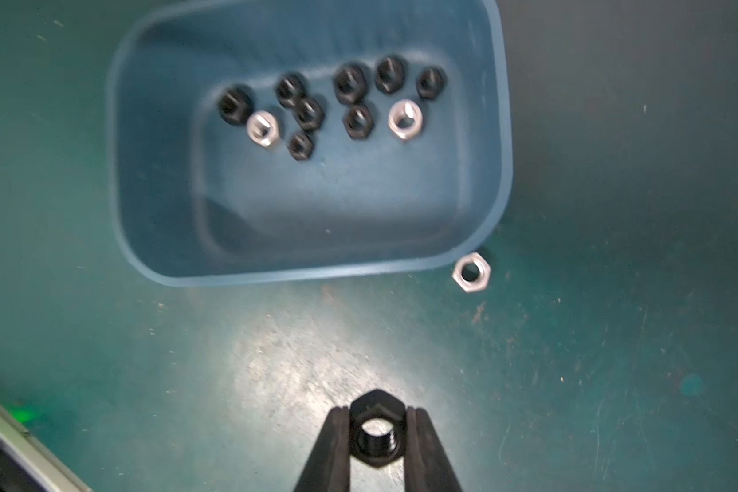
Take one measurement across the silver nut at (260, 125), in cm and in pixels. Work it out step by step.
Physical span ≈ 2.9 cm
Opposite edges: (250, 115), (276, 141)
Span in pixels = √((276 − 250)² + (141 − 115)²) = 37 px
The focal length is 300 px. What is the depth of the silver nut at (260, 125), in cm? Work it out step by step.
Depth = focal length × physical span / span in pixels = 300 × 2.9 / 37 = 23.5 cm
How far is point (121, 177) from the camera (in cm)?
19.7
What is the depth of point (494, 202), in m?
0.157
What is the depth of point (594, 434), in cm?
20.4
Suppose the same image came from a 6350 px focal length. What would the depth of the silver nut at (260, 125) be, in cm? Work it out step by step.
Depth = focal length × physical span / span in pixels = 6350 × 2.9 / 37 = 497.7 cm
